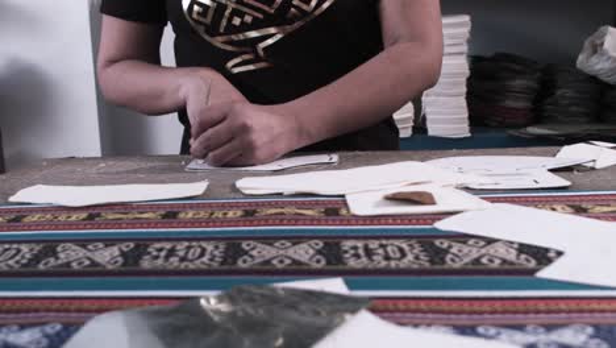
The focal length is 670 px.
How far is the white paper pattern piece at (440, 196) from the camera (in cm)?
61.9
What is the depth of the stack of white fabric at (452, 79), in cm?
169.6
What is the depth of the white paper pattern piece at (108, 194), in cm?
71.4
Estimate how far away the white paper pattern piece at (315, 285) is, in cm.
41.5
